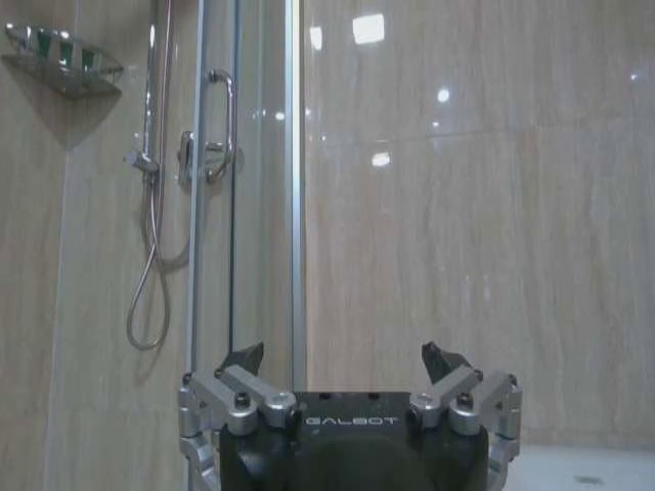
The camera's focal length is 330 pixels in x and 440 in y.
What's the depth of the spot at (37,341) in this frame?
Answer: around 101.9 cm
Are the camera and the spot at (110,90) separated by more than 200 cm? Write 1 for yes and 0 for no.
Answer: 0
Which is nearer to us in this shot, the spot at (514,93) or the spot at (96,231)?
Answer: the spot at (514,93)
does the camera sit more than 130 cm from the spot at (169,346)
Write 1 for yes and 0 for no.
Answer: 0
